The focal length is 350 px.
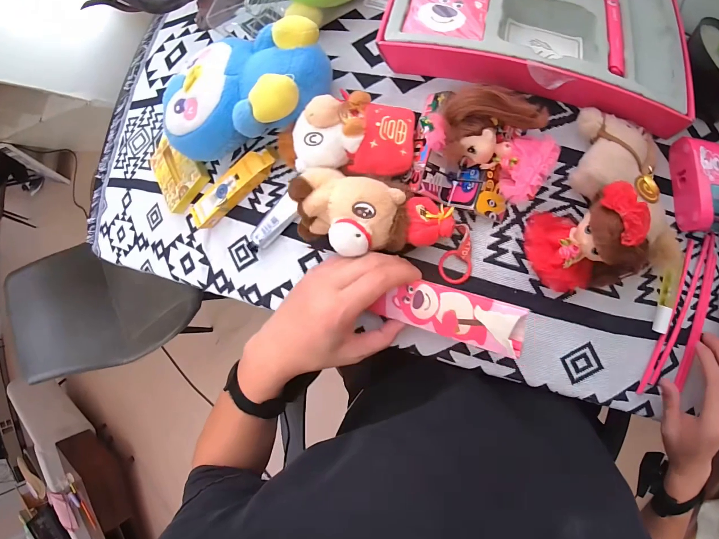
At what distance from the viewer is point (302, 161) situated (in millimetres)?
328

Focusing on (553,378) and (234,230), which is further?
(234,230)

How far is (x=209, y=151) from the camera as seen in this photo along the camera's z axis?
1.209ft

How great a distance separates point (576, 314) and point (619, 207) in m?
0.132

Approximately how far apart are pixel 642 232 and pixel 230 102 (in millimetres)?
407

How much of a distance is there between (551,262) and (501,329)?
0.273 feet

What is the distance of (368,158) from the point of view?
0.323 meters

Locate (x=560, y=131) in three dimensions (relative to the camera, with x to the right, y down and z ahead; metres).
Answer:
(0.202, -0.145, 0.295)

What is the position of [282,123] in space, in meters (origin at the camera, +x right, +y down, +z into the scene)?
(-0.082, -0.153, 0.341)

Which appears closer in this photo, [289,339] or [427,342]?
[289,339]

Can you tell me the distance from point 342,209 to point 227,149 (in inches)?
7.24

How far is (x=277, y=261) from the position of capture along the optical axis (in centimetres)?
40.8

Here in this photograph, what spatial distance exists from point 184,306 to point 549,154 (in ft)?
2.827

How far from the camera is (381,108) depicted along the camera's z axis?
0.321 m

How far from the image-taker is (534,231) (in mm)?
302

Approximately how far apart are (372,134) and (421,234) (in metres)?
0.105

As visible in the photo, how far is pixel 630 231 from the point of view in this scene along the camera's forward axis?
0.204 m

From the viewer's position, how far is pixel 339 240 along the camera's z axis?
0.305m

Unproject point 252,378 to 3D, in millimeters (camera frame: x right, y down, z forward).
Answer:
(-106, 106, 323)

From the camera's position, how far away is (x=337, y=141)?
0.314 meters
